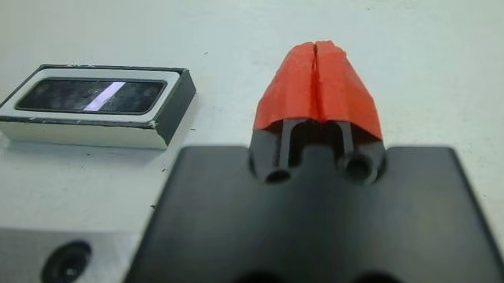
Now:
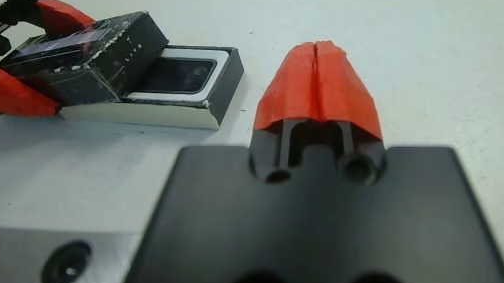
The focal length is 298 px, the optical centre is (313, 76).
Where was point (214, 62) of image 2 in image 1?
[164, 83]
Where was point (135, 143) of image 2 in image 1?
[81, 164]
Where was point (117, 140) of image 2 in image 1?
[62, 162]
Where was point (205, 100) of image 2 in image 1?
[152, 121]
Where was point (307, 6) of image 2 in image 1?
[261, 28]
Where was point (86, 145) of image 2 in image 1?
[30, 168]
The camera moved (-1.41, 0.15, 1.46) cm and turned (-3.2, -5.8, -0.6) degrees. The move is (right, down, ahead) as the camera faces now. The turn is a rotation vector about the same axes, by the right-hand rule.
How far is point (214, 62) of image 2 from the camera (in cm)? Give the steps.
In image 1: (164, 83)
Lens distortion: small
Without the rotation = (164, 83) rotated by (3.2, 5.8, 0.6) degrees = (200, 65)
Shift in x = 200 - 214 = -14 px
Pixels from centre = 200 - 313 = -113 px
Depth = (focal length * move right - pixels from centre * move ahead) / shift = (298 * (-1.41) - (-113) * 1.46) / (-14) = (-420.18 - (-164.98)) / (-14) = -255.2 / (-14) = 18.2 cm
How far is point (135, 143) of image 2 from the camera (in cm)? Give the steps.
In image 1: (81, 164)
Lens distortion: small
Without the rotation = (81, 164) rotated by (3.2, 5.8, 0.6) degrees = (128, 139)
Shift in x = 128 - 135 = -7 px, too small to triangulate
Estimated depth ~ 16.5 cm
